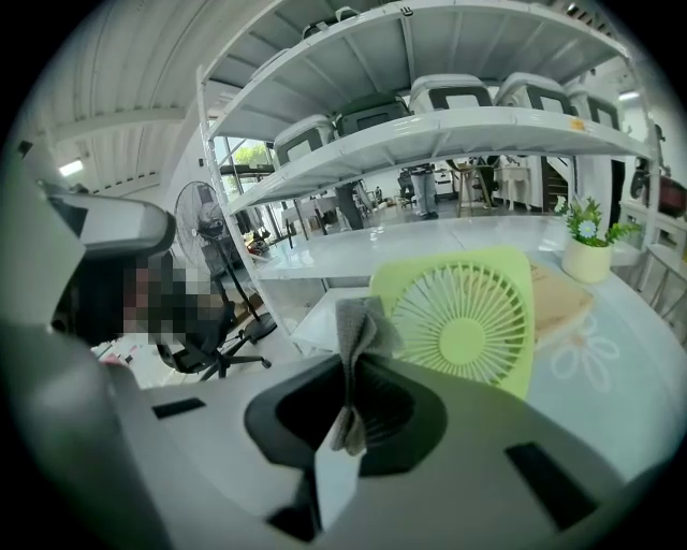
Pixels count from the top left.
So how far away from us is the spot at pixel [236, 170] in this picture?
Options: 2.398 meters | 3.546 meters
3.546 meters
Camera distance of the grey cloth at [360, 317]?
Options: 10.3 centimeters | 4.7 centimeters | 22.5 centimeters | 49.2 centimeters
10.3 centimeters
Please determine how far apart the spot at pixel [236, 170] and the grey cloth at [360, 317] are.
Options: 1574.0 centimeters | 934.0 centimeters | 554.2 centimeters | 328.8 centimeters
554.2 centimeters
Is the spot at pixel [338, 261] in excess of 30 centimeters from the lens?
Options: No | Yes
Yes
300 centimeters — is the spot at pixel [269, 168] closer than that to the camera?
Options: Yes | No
No
